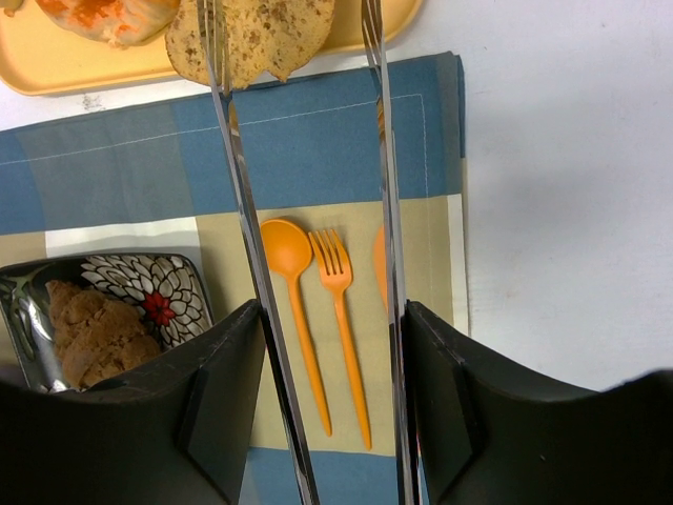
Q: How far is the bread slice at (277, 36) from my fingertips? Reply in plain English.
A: Something like 15.8 cm.
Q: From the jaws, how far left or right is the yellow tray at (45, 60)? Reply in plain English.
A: About 20.7 cm left, I think.
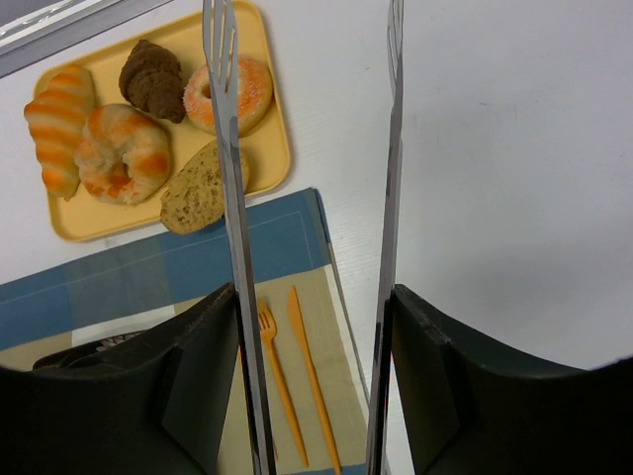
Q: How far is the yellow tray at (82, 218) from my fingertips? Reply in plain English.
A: Something like 42.1 cm.
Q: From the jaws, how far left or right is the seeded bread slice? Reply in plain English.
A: About 12.4 cm left, I think.
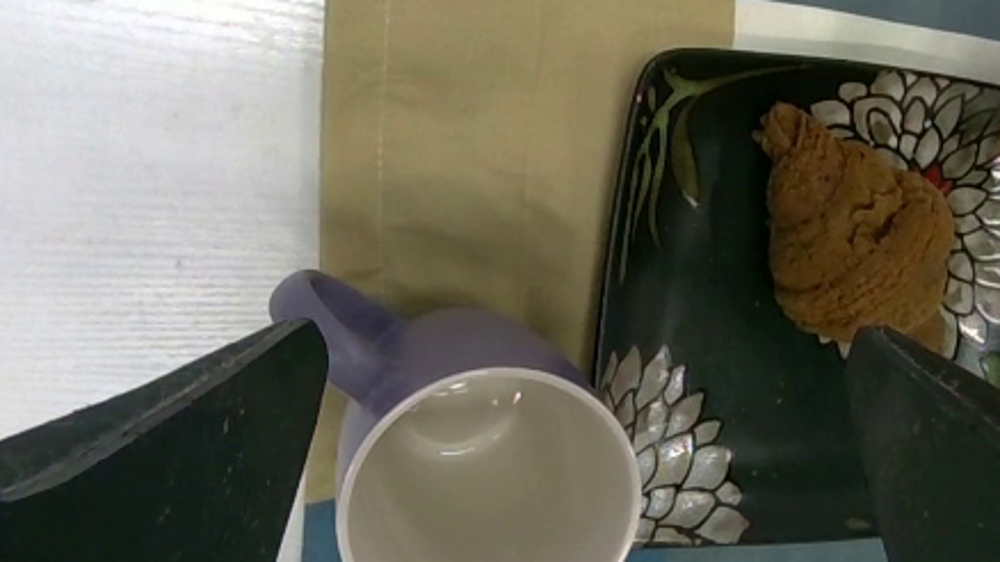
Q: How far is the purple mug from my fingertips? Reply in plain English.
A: Something like 18.8 cm.
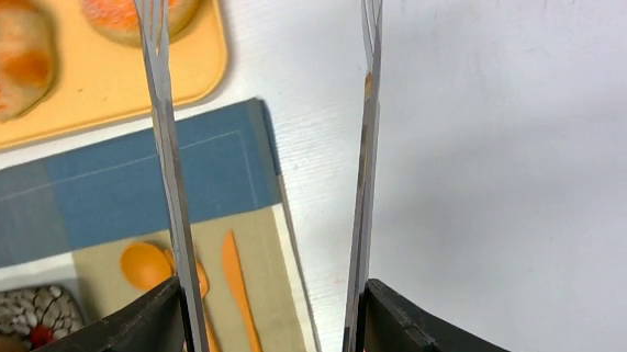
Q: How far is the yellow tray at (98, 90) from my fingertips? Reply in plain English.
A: Something like 27.0 cm.
